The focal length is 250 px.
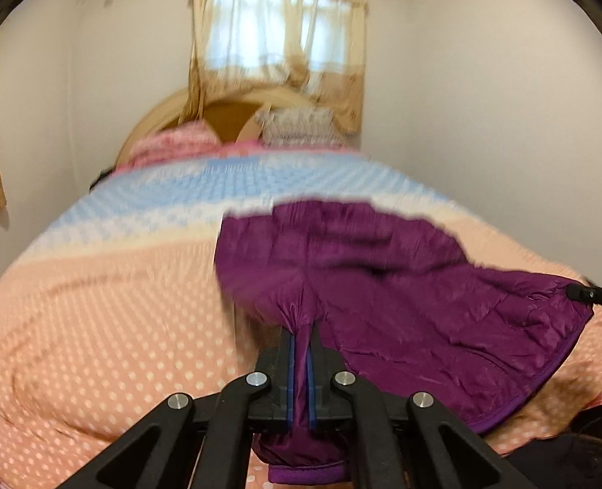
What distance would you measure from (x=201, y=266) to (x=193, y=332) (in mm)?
160

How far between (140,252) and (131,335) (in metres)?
0.24

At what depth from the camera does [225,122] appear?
1.75 meters

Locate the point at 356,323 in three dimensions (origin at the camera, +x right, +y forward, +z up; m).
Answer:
(0.047, 0.204, -0.066)

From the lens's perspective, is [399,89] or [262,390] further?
[399,89]

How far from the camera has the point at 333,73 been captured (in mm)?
1754

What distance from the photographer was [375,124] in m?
1.99

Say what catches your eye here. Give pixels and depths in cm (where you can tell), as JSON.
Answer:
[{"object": "polka-dot bedspread", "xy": [87, 316], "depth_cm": 29.2}, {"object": "purple jacket", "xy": [376, 274]}]

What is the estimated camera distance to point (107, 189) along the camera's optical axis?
921 millimetres

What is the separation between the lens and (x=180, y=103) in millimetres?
1579

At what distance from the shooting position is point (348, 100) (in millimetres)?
1876

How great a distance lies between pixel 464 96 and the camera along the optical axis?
1.27m

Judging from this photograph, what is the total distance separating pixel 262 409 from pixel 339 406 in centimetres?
2.3

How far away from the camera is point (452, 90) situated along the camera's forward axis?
136.2cm

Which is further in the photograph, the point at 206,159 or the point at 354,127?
the point at 354,127

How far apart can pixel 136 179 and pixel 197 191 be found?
51.0cm

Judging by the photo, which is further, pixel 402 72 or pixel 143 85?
pixel 402 72

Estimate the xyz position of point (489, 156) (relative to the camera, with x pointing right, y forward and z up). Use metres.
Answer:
(1.196, 1.218, 0.580)
